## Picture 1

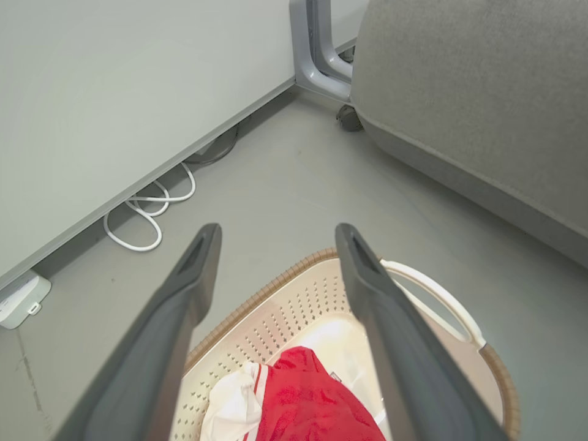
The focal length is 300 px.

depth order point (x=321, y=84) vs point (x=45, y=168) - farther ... Point (x=321, y=84).
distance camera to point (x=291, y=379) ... 35.5 centimetres.
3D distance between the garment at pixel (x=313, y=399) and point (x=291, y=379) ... 3.5 centimetres.
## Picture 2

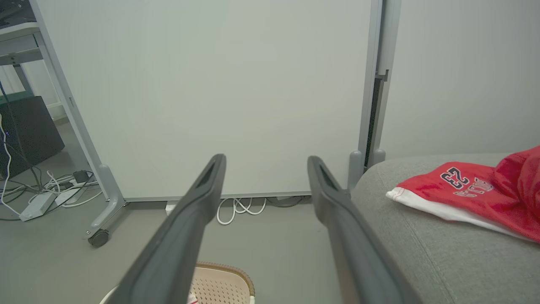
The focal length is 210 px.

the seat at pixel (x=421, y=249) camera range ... 25.6 centimetres.
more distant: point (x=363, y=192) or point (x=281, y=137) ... Point (x=281, y=137).
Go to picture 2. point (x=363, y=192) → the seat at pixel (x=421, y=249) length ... 17.9 centimetres.
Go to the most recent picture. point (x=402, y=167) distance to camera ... 40.9 centimetres.
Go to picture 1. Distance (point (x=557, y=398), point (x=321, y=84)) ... 65.7 centimetres.
